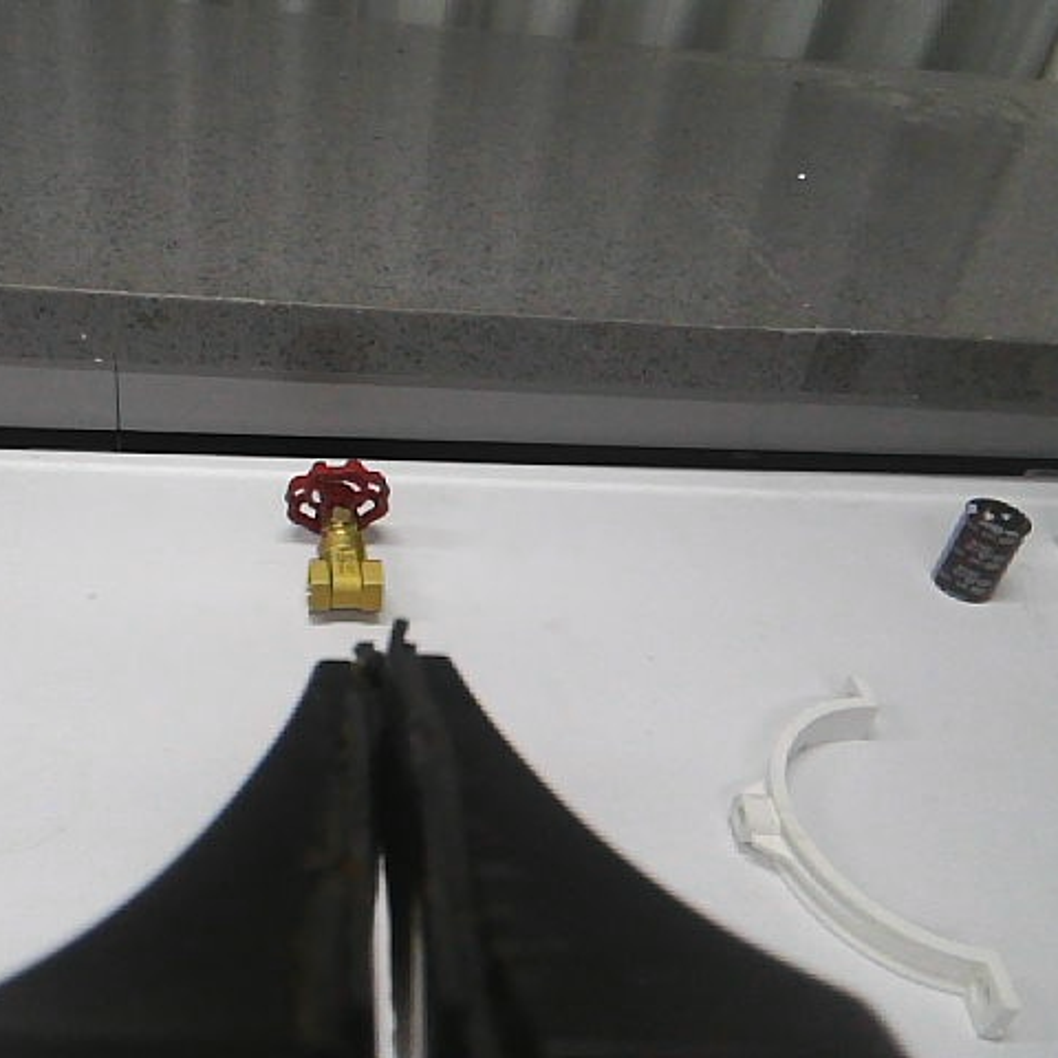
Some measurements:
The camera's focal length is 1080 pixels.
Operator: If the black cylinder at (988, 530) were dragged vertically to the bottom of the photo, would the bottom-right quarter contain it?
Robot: Yes.
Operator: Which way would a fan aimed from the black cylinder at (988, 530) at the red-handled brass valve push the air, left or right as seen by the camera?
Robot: Left.
